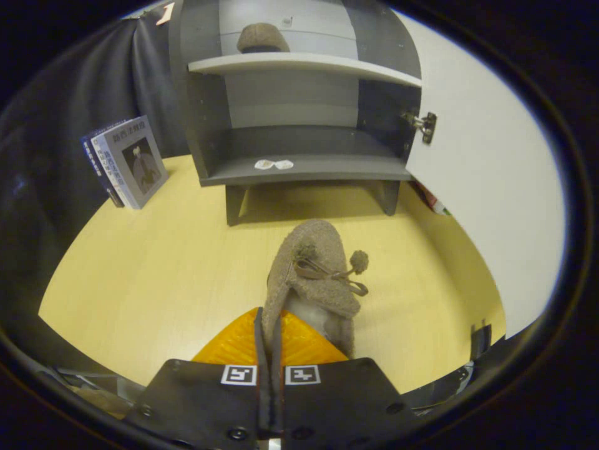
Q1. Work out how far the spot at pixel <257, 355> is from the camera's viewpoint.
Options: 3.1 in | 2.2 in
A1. 3.1 in

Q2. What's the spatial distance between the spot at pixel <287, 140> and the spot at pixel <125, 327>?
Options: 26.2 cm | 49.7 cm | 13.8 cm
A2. 49.7 cm

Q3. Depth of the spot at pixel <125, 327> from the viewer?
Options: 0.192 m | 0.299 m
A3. 0.192 m

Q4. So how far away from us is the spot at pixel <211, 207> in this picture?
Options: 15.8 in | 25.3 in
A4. 15.8 in

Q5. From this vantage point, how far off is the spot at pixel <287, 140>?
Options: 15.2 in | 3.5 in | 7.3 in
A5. 15.2 in

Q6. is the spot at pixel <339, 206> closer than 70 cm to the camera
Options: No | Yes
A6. Yes

